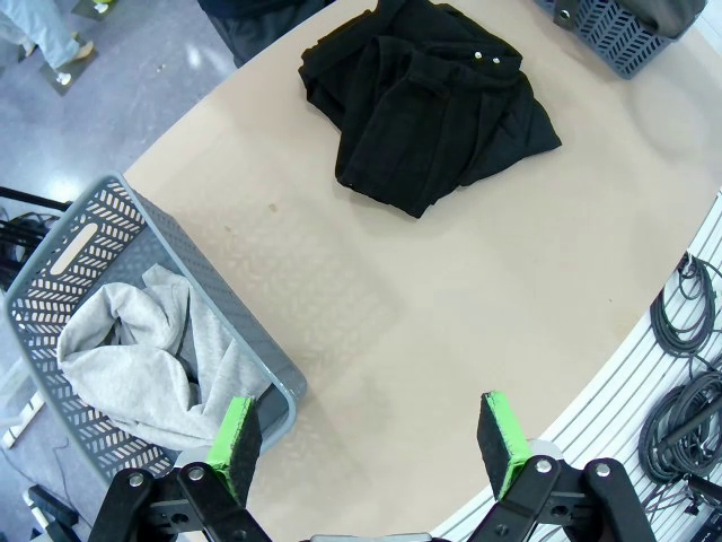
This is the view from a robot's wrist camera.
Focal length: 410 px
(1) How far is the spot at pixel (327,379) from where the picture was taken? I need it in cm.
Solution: 43.8
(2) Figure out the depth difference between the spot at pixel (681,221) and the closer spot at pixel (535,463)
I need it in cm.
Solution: 35.1
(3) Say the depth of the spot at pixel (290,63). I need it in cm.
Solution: 48.5
